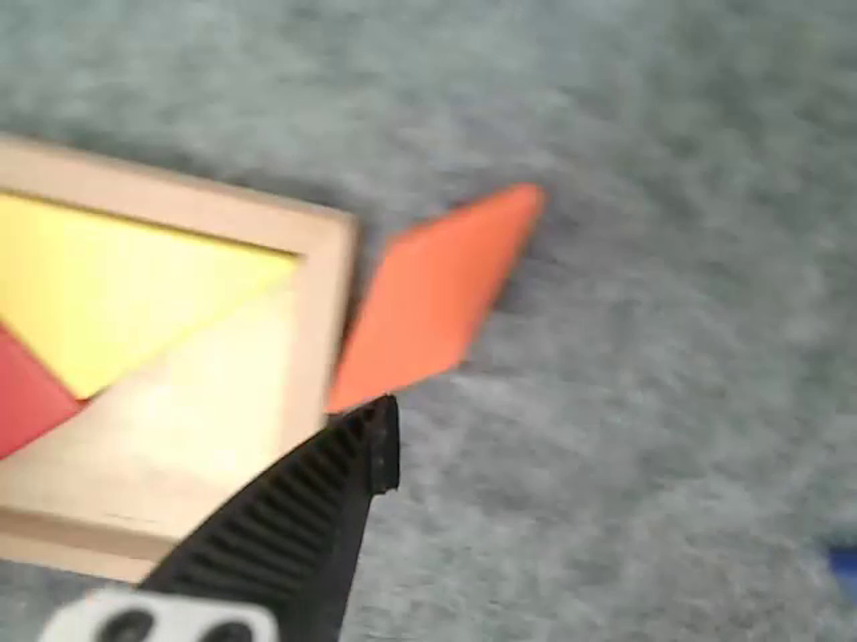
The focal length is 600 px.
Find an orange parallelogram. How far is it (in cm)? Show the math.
Position in the image: (437, 296)
Endpoints: (377, 267), (478, 324)
Size in the image = sqrt((478 - 377)^2 + (324 - 267)^2) = 116 px
Physical size: about 2.7 cm
Depth = focal length * physical size / size in the image = 600 * 2.7 / 116 = 14.0 cm
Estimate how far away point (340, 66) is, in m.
0.130
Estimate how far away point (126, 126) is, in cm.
13.5
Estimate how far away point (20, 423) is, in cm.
15.0
